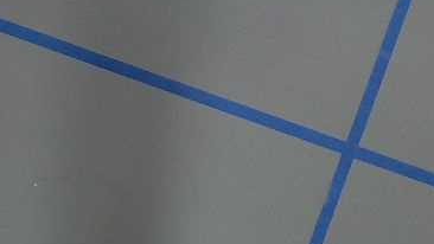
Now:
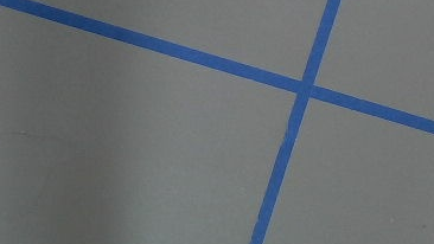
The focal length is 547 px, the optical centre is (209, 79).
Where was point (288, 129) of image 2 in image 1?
[331, 189]
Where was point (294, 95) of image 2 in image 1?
[339, 155]
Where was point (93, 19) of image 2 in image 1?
[146, 71]
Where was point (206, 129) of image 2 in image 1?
[250, 184]
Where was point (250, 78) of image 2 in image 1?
[296, 136]
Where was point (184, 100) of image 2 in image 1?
[230, 153]
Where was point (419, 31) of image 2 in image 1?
out of view
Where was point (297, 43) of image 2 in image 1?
[343, 103]
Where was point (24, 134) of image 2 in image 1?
[73, 178]
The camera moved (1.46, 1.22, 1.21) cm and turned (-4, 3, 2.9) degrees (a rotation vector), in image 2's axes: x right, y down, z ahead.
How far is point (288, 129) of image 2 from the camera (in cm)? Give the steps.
Match in image 1: (331, 189)
Lens distortion: small
Without the rotation = (331, 189) rotated by (4, -3, -2.9) degrees = (304, 143)
Shift in x = 304 - 288 = 16 px
Pixels from centre = 304 - 209 = 95 px
Depth = (focal length × move right - pixels from centre × move ahead) / shift = (547 × 1.46 - 95 × 1.21) / 16 = (798.62 - 114.95) / 16 = 683.67 / 16 = 42.7 cm
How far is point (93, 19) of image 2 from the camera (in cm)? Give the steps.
Match in image 1: (146, 71)
Lens distortion: small
Without the rotation = (146, 71) rotated by (4, -3, -2.9) degrees = (115, 36)
Shift in x = 115 - 93 = 22 px
Pixels from centre = 115 - 209 = -94 px
Depth = (focal length × move right - pixels from centre × move ahead) / shift = (547 × 1.46 - (-94) × 1.21) / 22 = (798.62 - (-113.74)) / 22 = 912.36 / 22 = 41.5 cm
